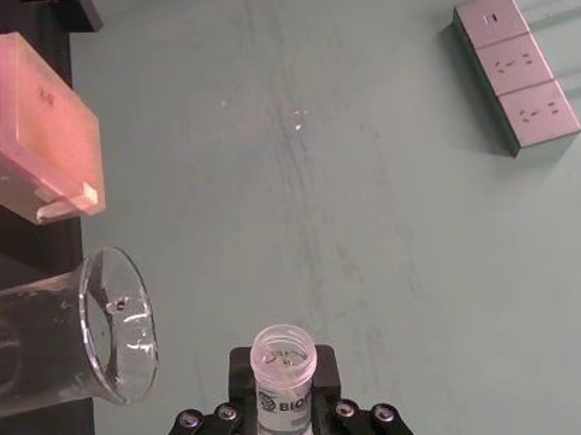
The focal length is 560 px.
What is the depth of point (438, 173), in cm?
78.6
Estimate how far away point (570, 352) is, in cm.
67.1
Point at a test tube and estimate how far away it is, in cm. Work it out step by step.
Position in the image: (282, 354)
Edge pixels: (257, 400), (311, 400)
Span in the image = 311 − 257 = 54 px
Physical span ≈ 1.4 cm
Distance = focal length × physical span ÷ span in the image = 560 × 1.4 ÷ 54 = 14.5 cm
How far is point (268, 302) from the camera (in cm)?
76.8
